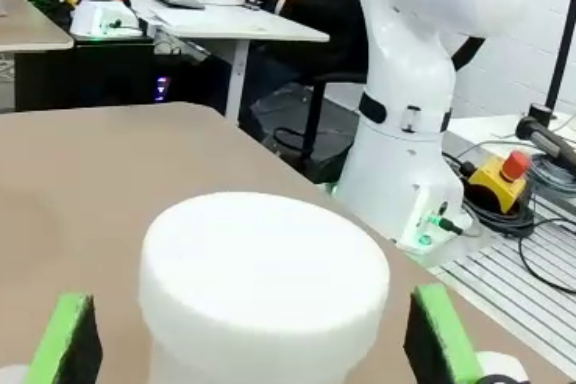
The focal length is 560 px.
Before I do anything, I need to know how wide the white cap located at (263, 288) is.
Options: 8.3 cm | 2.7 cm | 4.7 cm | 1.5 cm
4.7 cm
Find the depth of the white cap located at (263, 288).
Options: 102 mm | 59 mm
102 mm
